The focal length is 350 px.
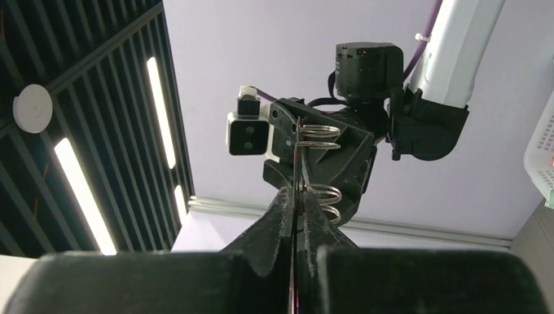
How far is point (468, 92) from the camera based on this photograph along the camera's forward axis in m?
0.349

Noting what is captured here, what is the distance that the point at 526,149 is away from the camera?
745 millimetres

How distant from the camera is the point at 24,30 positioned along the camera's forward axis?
1.785 metres

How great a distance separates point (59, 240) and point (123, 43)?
54.45 inches

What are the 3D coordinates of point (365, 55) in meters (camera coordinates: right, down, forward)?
(0.090, -0.102, 0.350)

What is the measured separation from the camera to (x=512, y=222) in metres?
0.930

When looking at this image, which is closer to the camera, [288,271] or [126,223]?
[288,271]

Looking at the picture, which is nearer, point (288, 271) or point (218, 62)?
point (288, 271)

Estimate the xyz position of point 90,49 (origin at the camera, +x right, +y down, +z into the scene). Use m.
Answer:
(-1.162, -0.675, 2.270)

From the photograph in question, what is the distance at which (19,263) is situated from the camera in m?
1.063

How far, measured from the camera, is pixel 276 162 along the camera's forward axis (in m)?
0.344

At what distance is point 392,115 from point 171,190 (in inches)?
136.27

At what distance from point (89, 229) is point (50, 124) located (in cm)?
80.3

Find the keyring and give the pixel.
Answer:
(296, 170)

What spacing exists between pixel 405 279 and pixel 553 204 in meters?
0.757

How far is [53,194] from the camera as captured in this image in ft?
6.948

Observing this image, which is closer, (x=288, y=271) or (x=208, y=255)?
(x=208, y=255)

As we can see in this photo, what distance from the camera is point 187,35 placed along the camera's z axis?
2.522 feet
